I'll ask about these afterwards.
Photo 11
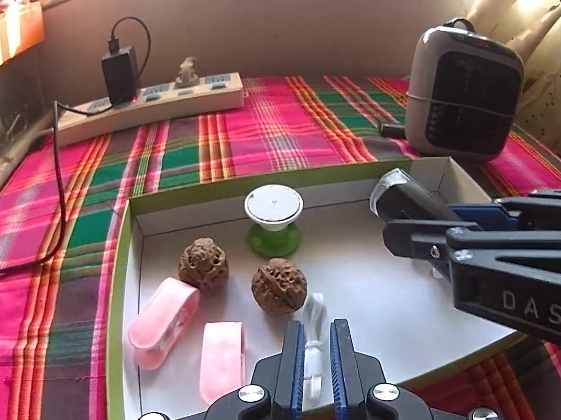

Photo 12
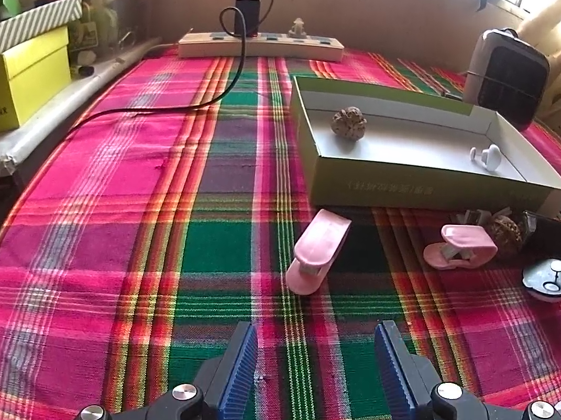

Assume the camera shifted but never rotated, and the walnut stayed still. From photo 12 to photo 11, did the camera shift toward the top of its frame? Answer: yes
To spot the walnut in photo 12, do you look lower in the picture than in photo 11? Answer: no
